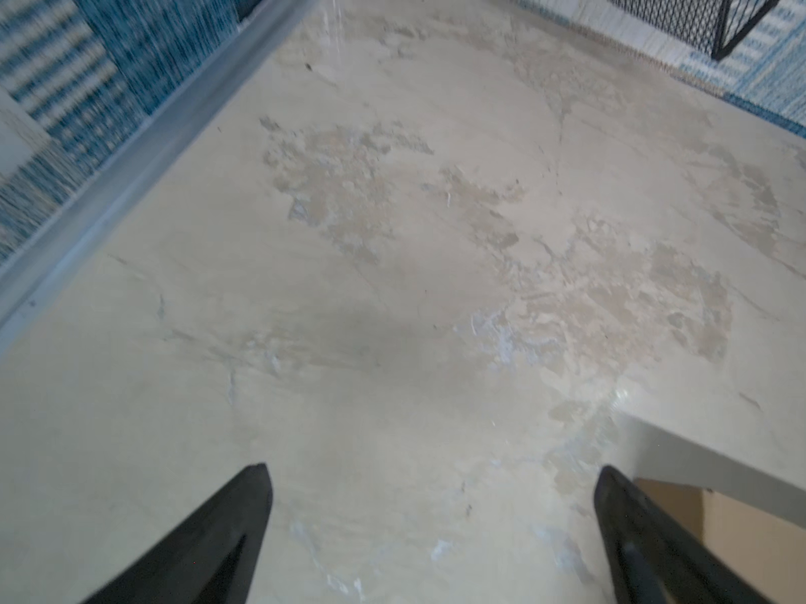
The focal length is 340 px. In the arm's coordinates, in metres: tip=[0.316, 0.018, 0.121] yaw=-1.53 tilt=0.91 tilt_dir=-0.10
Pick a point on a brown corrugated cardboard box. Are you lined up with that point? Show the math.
Brown corrugated cardboard box: pixel (793, 564)
Going straight down, the gripper lands at: (394, 472)
Error right in the picture: about 0.199 m
Error up in the picture: about -0.040 m
Picture right, in the arm's axes = (cos(yaw), sin(yaw)) = (cos(-1.53), sin(-1.53)) = (0.041, -0.999)
Picture up, in the arm's axes = (-sin(yaw), cos(yaw)) = (0.999, 0.041)
Move = error right * picture right + error up * picture up = 0.199 * (0.041, -0.999) + (-0.040) * (0.999, 0.041) = (-0.032, -0.200) m
Target = tip + move = (0.316, 0.018) + (-0.032, -0.200) = (0.284, -0.182) m
Distance to move = sqrt((-0.032)^2 + (-0.200)^2) = 0.203 m
Lined up (within 0.02 m)? 0.203 >= 0.02, so no
